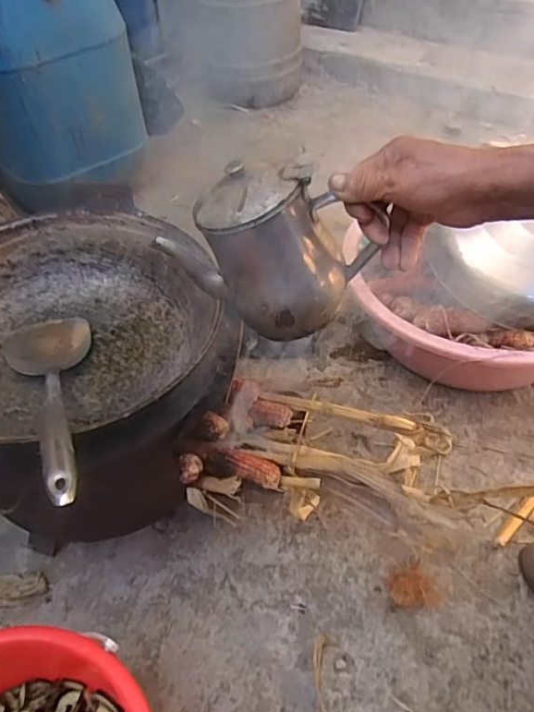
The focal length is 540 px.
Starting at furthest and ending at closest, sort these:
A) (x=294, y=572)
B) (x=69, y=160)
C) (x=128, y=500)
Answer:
(x=69, y=160) → (x=294, y=572) → (x=128, y=500)

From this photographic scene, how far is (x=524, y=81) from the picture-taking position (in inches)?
58.70

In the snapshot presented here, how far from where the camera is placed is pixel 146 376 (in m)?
0.598

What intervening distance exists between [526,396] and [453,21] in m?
1.287

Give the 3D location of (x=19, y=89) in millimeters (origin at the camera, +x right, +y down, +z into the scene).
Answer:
(-463, -499, 1006)

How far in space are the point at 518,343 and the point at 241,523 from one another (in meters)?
0.452

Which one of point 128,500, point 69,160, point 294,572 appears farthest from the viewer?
point 69,160

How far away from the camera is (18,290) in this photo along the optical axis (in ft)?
2.177

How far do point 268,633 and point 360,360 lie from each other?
1.524 ft

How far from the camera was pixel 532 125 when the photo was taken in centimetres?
147.7

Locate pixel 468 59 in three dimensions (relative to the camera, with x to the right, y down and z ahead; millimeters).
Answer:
(579, -852, 1580)

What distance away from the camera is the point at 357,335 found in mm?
951

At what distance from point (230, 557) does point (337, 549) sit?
0.144 m

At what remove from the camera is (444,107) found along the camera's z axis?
1.586 m

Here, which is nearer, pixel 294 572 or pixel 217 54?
pixel 294 572

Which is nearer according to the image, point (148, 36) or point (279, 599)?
point (279, 599)

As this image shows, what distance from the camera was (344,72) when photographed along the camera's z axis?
1699 mm

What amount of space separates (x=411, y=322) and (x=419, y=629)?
0.403 meters

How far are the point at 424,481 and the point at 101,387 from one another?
478mm

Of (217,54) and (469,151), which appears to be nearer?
(469,151)

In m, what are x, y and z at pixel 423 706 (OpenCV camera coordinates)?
(0.173, 0.390, 0.606)

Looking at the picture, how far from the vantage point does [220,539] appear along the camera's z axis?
2.429 ft

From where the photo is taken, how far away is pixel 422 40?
65.59 inches
